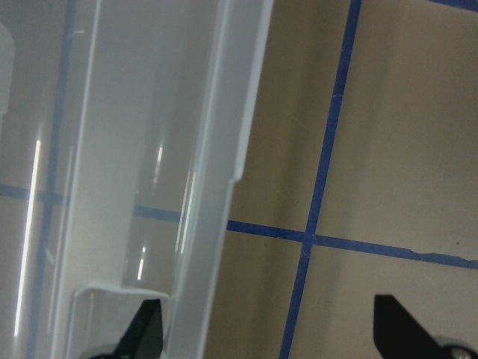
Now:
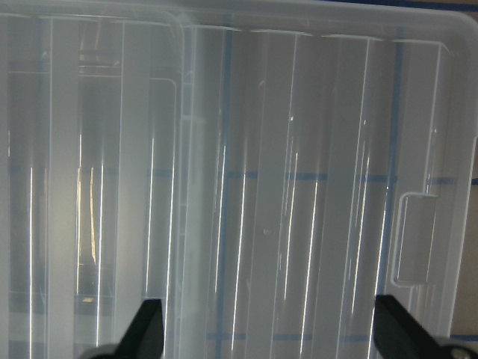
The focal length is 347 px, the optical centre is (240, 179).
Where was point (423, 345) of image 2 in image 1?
on the gripper
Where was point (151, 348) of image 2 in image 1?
on the gripper
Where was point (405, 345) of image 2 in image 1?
on the gripper
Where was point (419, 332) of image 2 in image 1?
on the gripper
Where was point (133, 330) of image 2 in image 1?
on the gripper
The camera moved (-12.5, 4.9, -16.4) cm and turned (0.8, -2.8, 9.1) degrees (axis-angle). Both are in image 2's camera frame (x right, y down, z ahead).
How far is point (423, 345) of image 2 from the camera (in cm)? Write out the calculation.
Same point in image 1: it moves with the camera, so can't triangulate
Depth by eye: about 11.0 cm
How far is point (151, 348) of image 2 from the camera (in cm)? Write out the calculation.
Same point in image 1: it moves with the camera, so can't triangulate
Depth by eye: about 12.9 cm
